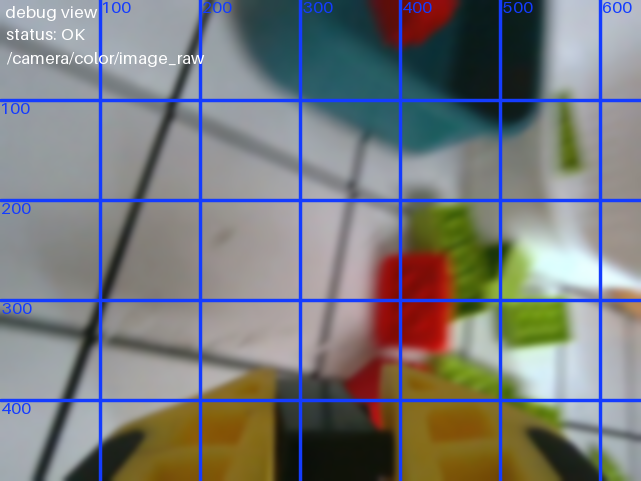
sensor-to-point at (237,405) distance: 7.2 cm.
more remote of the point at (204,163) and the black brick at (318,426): The point at (204,163).
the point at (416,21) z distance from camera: 22.6 cm.
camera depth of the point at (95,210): 15.5 cm.
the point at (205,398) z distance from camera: 7.5 cm.
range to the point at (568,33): 33.9 cm.
